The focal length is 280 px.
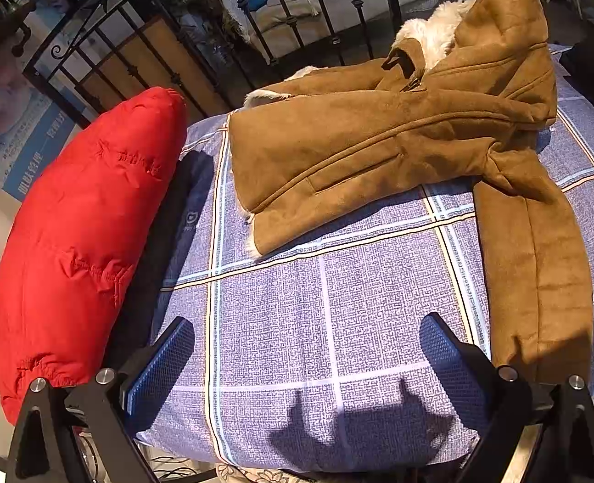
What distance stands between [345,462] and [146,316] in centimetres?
32.3

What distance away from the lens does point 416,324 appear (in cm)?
25.8

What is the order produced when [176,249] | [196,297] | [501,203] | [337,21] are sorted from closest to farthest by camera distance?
[501,203], [196,297], [176,249], [337,21]

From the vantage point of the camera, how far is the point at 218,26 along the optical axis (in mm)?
1626

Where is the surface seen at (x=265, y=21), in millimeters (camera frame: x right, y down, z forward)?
(-158, -1013, 1008)

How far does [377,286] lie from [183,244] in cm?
30.3

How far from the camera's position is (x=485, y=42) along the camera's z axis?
21.1 cm

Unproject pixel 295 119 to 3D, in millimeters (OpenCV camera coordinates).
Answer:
(-3, -140, 301)

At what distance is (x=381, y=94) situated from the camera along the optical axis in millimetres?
256

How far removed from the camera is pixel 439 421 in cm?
20.2

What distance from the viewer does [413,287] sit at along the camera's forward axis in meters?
0.275

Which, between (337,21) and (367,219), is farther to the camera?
(337,21)

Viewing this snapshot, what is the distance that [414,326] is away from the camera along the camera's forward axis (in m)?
0.258

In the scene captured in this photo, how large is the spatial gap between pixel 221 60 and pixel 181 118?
1765 mm

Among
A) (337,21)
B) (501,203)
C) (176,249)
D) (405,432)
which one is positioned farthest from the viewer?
(337,21)

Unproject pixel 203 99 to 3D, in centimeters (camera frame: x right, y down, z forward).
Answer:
(-35.3, -52.4, 91.5)

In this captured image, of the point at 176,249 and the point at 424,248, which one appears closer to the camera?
the point at 424,248

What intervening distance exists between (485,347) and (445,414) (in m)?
0.075

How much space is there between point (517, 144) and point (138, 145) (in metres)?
0.494

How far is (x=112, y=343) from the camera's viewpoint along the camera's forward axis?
1.015 feet

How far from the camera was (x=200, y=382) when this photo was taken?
30.5cm

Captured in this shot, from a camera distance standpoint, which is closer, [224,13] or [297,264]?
[297,264]

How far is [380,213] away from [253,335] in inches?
8.28
